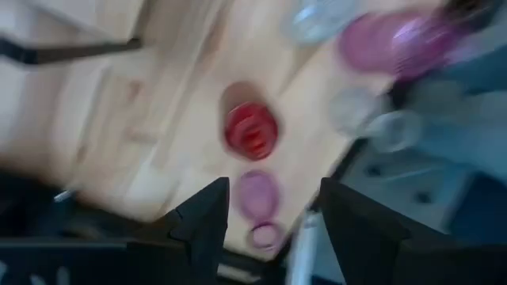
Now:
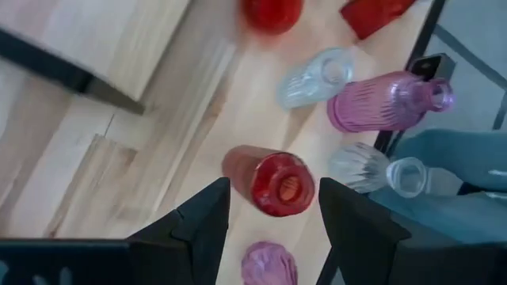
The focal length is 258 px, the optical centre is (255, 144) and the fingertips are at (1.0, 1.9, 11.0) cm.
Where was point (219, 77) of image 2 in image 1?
[216, 10]
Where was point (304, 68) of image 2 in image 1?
[305, 0]
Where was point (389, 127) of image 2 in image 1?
[395, 72]
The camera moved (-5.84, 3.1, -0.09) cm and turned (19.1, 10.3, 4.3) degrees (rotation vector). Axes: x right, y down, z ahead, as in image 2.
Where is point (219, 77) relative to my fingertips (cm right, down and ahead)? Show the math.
Match in image 1: (216, 10)
Lens distortion: small
With the camera's turn undone = (216, 10) rotated by (-19.1, -10.3, -4.3) degrees = (167, 107)
Parallax in x = 167 - 219 = -52 px
Pixels from centre = 167 - 255 = -88 px
Depth = (focal length * move right - pixels from centre * move ahead) / parallax = (258 * (-5.84) - (-88) * (-0.09)) / (-52) = (-1506.72 - 7.92) / (-52) = -1514.64 / (-52) = 29.1 cm
Right of the camera = (x - centre x) * depth / focal length = (219 - 255) * 29.1 / 258 = -4.1 cm
Down from the camera = (y - centre y) * depth / focal length = (77 - 144) * 29.1 / 258 = -7.6 cm
Offset = (right, down, depth) - fingertips = (-4.1, -7.6, 29.1) - (1.0, 1.9, 11.0) = (-5.1, -9.5, 18.1) cm
Between the fingers? no
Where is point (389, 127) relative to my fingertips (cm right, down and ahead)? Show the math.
Match in image 1: (395, 72)
Lens distortion: small
With the camera's turn undone = (395, 72) rotated by (-19.1, -10.3, -4.3) degrees = (334, 154)
Parallax in x = 334 - 389 = -55 px
Pixels from centre = 334 - 255 = 79 px
Depth = (focal length * move right - pixels from centre * move ahead) / parallax = (258 * (-5.84) - 79 * (-0.09)) / (-55) = (-1506.72 - (-7.11)) / (-55) = -1499.61 / (-55) = 27.3 cm
Right of the camera: about 14.3 cm
Down from the camera: about -1.9 cm
Offset = (right, down, depth) - fingertips = (14.3, -1.9, 27.3) - (1.0, 1.9, 11.0) = (13.3, -3.8, 16.3) cm
Between the fingers? no
